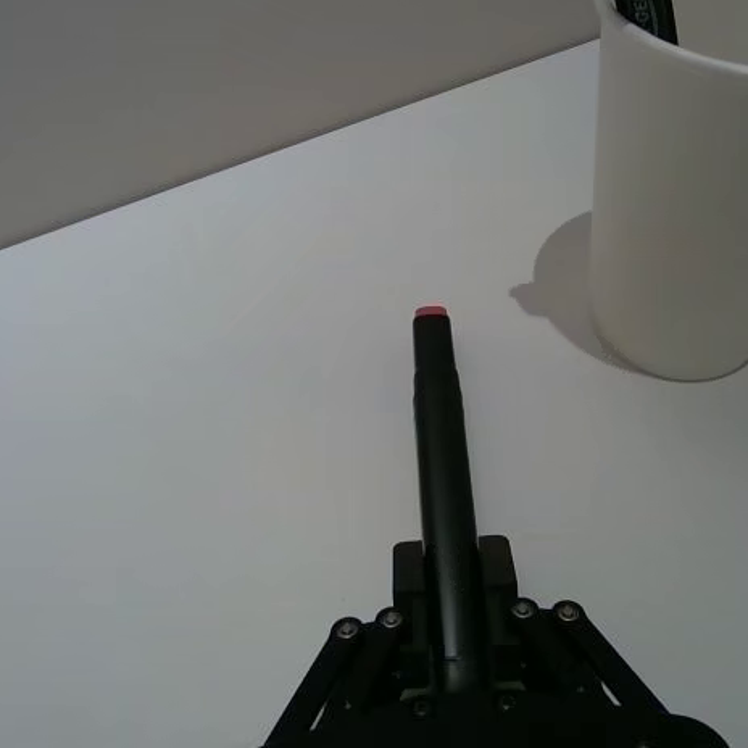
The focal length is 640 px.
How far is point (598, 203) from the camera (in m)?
0.187
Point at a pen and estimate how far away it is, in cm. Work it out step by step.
Position in the image: (444, 457)
Edge pixels: (419, 501), (472, 496)
Size in pixels = √((472 − 419)² + (501 − 496)²) = 53 px
True size ≈ 1.5 cm
Distance = focal length × true size ÷ size in pixels = 640 × 1.5 ÷ 53 = 18.1 cm
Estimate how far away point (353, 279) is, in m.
0.246
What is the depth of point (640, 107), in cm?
14.4
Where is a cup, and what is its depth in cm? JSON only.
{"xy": [716, 199], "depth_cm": 15.1}
